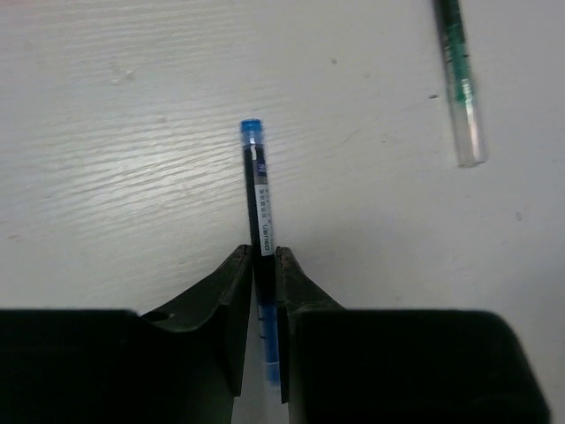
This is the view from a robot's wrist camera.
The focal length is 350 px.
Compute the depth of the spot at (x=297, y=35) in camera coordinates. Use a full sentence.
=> Along the camera's viewing axis, the spot at (x=297, y=35) is 6.2 inches out.
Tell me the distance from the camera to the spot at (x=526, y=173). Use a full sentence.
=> The distance from the camera to the spot at (x=526, y=173) is 6.8 inches.
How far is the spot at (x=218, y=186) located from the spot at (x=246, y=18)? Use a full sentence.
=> Measured in 3D, the distance from the spot at (x=218, y=186) to the spot at (x=246, y=18) is 3.0 inches.
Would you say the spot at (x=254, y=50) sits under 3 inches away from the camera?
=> nope
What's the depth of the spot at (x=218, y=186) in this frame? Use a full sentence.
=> Along the camera's viewing axis, the spot at (x=218, y=186) is 5.9 inches out.
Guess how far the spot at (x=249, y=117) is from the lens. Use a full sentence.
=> Relative to the camera, the spot at (x=249, y=117) sits at a depth of 6.0 inches.
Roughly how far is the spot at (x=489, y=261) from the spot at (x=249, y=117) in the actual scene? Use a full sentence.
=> The spot at (x=489, y=261) and the spot at (x=249, y=117) are 5.3 inches apart.
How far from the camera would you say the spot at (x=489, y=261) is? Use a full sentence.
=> The range from the camera to the spot at (x=489, y=261) is 6.7 inches.
